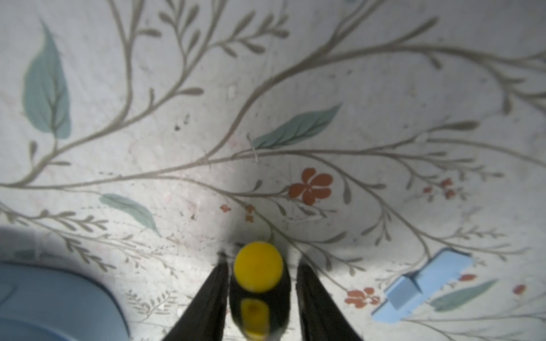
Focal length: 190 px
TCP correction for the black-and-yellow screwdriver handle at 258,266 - Left 0.1 inches, then up 0.8 inches
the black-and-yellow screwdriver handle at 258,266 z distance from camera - 3.0 inches
